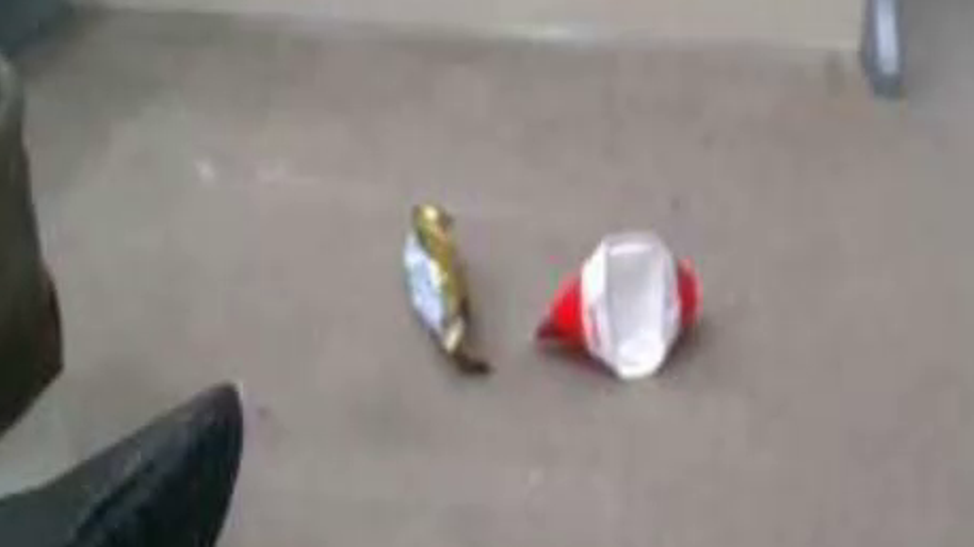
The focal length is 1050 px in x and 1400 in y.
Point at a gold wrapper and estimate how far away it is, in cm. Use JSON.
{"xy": [437, 284], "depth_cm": 96.7}
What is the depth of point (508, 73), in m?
1.458
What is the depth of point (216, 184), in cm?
118.2
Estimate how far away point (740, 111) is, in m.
1.373
